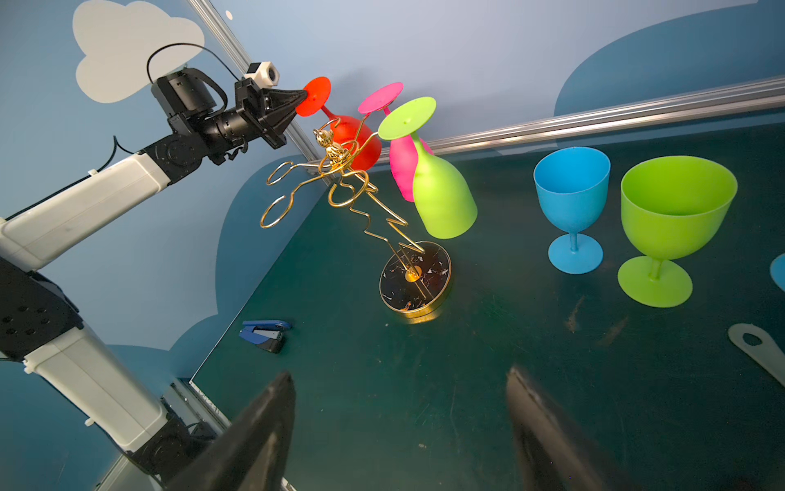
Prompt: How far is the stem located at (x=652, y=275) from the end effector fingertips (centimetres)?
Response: 44.5

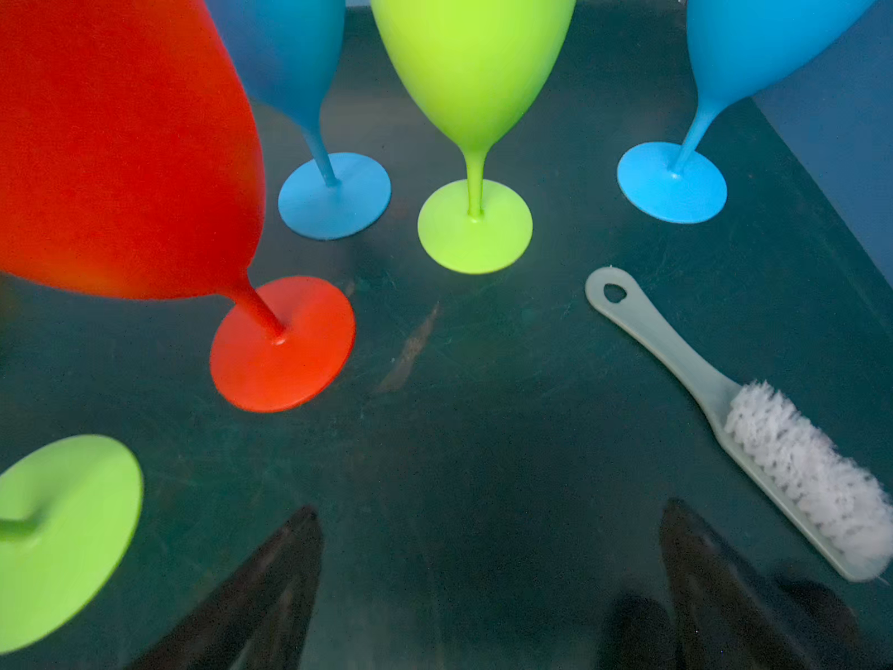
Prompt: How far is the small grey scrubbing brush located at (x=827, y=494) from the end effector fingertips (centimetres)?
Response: 15.8

